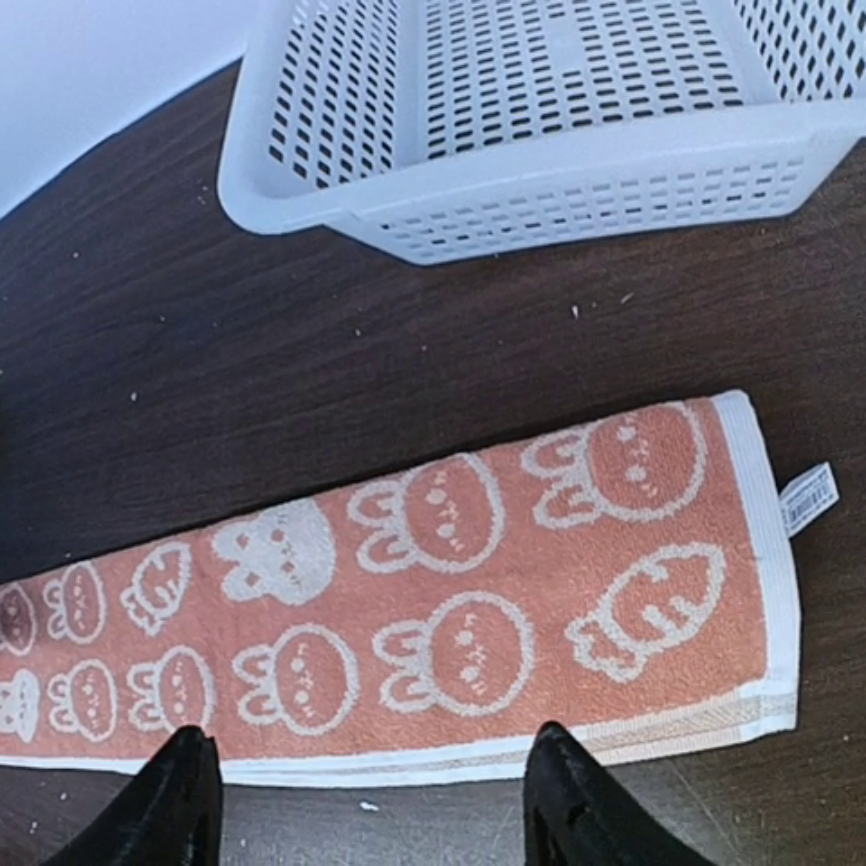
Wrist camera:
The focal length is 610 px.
So is the white label at column 812, row 491 left of the fingers, or right of them? right
So is the orange towel at column 388, row 630 left of the fingers, or right of them? right
depth from camera for the white label at column 812, row 491
(Unit: centimeters) Just the number. 18.5
Please estimate how far the orange towel at column 388, row 630 lies ahead of the gripper tips along its pointing axis. (Unit: centimeters) Just the number. 12.8
